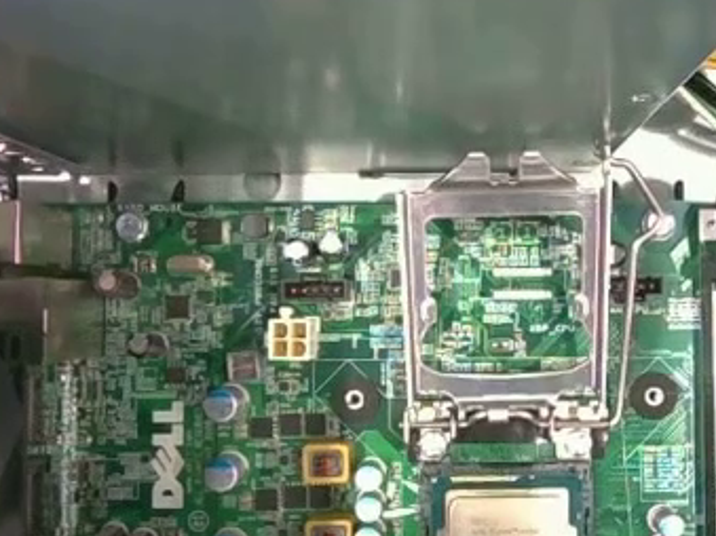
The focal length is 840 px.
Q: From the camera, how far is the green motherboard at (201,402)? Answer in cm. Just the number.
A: 21.6
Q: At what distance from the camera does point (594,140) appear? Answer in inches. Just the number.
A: 6.8
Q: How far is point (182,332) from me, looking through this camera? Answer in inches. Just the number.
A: 8.6
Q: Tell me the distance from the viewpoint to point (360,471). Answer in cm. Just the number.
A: 20.3
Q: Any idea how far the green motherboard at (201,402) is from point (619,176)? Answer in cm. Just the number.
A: 12.2
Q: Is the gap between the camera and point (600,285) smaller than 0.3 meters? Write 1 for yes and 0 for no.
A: 1
